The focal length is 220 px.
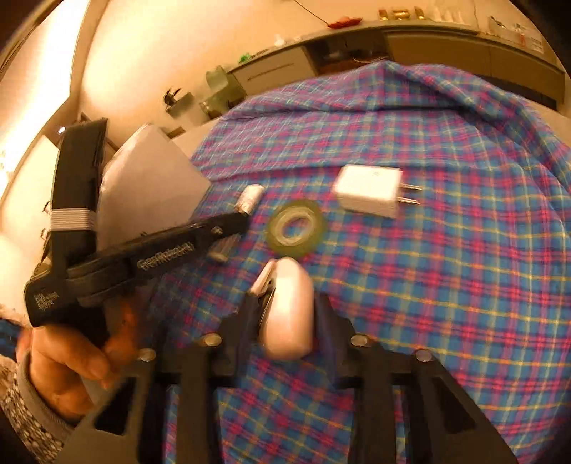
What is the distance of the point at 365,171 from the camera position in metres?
0.140

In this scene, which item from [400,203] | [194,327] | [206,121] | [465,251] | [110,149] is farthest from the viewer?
[110,149]

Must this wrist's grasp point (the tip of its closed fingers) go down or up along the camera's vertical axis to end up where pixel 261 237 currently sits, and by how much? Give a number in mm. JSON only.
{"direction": "up", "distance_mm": 40}

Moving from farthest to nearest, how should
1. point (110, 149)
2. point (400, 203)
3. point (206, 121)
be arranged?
point (110, 149) > point (206, 121) > point (400, 203)

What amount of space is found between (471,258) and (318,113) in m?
0.240

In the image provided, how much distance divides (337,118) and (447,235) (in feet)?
0.609

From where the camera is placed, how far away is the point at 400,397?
80 millimetres

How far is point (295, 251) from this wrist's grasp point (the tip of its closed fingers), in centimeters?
3.8

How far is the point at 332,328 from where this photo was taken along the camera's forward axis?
0.085 m

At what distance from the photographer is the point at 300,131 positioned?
239mm

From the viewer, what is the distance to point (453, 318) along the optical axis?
0.287 feet

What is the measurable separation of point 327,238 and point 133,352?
0.158 metres

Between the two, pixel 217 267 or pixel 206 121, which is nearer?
pixel 217 267

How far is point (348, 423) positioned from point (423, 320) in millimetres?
69

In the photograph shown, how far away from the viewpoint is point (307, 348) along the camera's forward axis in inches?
3.86

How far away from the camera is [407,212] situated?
0.131m

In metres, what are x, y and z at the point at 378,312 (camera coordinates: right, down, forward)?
(0.053, 0.040, 0.111)

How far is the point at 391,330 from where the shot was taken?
0.103 m

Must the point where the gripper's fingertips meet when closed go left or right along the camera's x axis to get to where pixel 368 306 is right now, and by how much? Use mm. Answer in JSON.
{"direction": "right", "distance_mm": 47}

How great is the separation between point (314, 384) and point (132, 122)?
4.162 m

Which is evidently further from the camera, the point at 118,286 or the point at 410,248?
the point at 410,248

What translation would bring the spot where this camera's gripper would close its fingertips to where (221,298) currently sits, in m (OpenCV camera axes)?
(-0.052, 0.009, 0.038)

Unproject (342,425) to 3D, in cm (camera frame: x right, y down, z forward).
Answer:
(3.1, 9.9, 8.5)

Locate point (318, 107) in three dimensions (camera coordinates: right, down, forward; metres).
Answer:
(0.044, -0.174, 0.244)

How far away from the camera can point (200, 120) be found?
1.966m

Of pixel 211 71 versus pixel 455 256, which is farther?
pixel 211 71

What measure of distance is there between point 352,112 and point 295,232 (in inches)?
6.60
